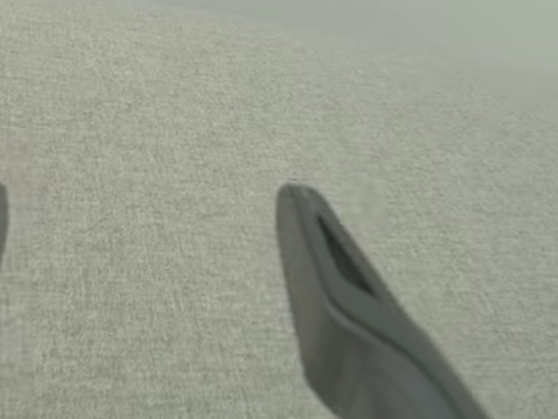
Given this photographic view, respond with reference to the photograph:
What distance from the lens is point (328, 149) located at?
0.30m

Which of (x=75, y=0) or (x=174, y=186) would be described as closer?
(x=174, y=186)

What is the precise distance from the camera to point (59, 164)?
0.734 ft

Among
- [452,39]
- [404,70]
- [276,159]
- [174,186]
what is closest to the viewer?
[174,186]

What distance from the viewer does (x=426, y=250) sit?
10.58 inches

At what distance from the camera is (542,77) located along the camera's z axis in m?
0.50

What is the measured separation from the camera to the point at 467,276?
0.877ft

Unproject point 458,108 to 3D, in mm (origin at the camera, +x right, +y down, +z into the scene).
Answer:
(94, -56, 389)

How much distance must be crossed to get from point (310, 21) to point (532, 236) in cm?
52.6

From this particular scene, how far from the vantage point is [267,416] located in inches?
7.36

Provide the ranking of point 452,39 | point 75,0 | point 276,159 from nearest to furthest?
1. point 276,159
2. point 75,0
3. point 452,39

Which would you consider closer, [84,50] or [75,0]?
[84,50]

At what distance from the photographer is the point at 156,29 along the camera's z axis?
1.132 feet

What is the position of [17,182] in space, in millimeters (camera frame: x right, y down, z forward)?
(-85, -9, 210)

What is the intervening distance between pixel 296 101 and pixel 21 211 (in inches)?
6.36

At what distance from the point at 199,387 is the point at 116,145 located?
0.334 ft

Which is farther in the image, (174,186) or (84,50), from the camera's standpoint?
(84,50)

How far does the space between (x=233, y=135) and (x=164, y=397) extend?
0.428ft

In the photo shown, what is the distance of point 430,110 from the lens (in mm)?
371

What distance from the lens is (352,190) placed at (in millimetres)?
280

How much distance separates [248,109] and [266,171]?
4.6 cm

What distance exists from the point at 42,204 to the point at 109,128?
0.05 meters

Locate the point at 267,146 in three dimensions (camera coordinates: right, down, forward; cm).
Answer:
(-0.4, -2.6, 28.3)
